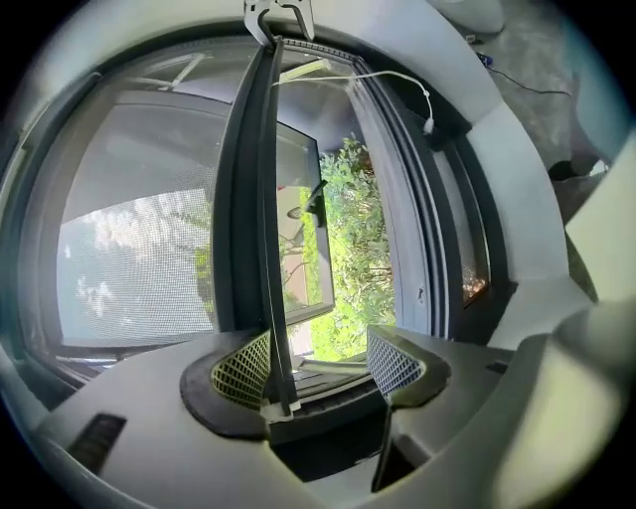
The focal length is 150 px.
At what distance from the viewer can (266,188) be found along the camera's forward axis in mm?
118

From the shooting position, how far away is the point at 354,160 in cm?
52.4

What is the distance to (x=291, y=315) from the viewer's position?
39.9 cm

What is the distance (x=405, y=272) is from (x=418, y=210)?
0.116m

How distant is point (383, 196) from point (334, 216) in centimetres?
34.6

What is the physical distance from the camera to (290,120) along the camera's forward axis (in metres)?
0.452

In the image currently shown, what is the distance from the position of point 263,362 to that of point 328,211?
624 mm

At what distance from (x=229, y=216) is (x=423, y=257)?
0.229 m

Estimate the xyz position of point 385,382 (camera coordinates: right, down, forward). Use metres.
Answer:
(0.048, 0.096, 0.087)

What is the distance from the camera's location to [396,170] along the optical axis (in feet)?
0.725

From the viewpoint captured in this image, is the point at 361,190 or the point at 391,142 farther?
the point at 361,190

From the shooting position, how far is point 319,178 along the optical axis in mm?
521

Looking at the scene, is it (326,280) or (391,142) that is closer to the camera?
(391,142)

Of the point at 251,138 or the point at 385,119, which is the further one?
the point at 385,119

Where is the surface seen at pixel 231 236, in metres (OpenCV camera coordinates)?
(-0.071, -0.014, 0.109)

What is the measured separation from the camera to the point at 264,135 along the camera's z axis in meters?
0.121

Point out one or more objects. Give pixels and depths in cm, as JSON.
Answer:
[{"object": "bar", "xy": [270, 249], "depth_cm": 11.4}]

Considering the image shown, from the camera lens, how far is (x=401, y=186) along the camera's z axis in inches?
8.42
